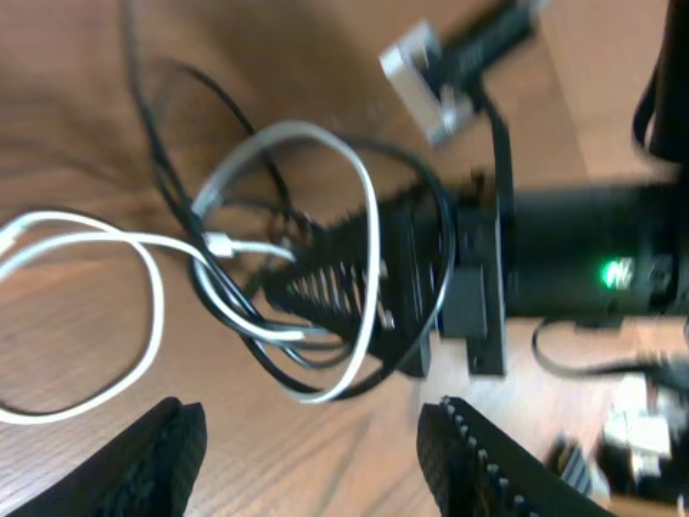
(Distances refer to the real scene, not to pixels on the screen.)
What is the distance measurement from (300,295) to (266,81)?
210 millimetres

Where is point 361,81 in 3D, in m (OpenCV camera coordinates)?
(0.014, -0.159, 0.421)

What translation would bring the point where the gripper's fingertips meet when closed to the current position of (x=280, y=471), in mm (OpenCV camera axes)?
(-35, 106, 207)

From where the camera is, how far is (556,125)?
719mm

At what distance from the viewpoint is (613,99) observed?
0.73 meters

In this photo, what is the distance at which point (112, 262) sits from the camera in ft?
0.82

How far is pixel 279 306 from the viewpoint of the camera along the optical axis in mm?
206

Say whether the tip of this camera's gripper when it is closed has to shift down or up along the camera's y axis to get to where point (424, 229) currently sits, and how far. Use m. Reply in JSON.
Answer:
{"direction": "up", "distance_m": 0.044}

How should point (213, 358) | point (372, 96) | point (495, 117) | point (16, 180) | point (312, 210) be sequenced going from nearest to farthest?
point (495, 117) < point (16, 180) < point (213, 358) < point (312, 210) < point (372, 96)

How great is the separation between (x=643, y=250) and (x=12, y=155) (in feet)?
0.92

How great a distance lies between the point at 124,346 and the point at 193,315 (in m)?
0.04

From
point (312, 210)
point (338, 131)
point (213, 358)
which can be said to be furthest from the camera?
point (338, 131)

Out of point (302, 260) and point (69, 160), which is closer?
point (302, 260)

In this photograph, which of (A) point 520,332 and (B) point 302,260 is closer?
(B) point 302,260

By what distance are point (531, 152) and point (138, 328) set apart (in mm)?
565

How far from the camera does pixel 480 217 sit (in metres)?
0.16

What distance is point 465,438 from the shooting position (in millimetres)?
79

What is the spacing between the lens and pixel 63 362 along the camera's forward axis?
22.5cm

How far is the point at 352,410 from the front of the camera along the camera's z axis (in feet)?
1.16

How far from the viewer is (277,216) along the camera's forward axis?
0.33 meters

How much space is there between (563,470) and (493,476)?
55.3 centimetres

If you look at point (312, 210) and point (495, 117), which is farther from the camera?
point (312, 210)

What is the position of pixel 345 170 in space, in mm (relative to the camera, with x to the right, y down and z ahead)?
(0, -73, 388)

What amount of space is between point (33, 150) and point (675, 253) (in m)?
0.29

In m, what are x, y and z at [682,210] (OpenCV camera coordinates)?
(0.117, -0.017, 0.168)

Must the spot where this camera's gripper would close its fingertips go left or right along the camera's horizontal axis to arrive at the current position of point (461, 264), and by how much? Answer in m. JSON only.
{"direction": "right", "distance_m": 0.047}

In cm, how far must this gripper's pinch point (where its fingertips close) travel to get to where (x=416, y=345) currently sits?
8.2
